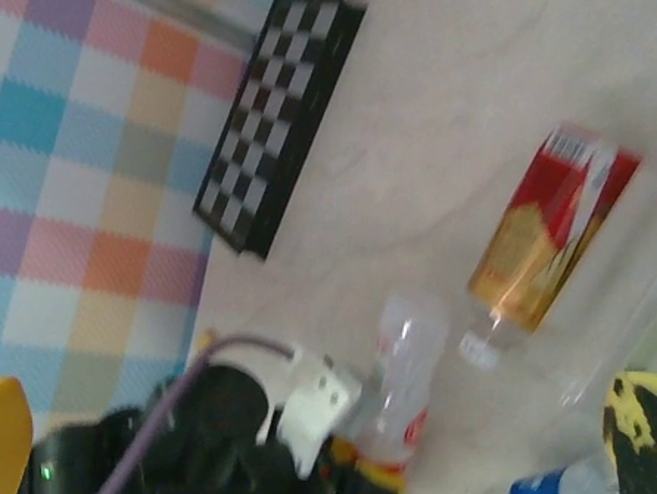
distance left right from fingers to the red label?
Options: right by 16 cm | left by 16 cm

right by 16 cm

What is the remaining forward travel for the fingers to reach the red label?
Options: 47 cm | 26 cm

26 cm

